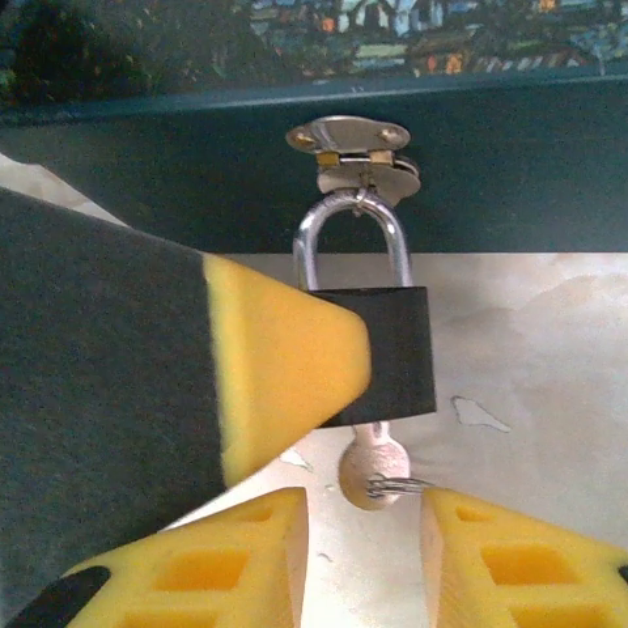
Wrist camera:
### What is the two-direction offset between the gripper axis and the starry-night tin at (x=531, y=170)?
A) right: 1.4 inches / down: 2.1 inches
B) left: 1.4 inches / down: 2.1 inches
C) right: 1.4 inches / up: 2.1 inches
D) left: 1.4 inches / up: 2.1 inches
C

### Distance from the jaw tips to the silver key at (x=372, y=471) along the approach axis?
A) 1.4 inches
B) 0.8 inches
B

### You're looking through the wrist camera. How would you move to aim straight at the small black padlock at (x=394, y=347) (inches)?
right: 0.3 inches / up: 0.8 inches

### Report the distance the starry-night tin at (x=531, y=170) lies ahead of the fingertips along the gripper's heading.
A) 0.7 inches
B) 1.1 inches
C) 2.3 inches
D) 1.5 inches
D

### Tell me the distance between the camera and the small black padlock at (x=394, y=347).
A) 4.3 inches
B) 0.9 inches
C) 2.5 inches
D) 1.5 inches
A

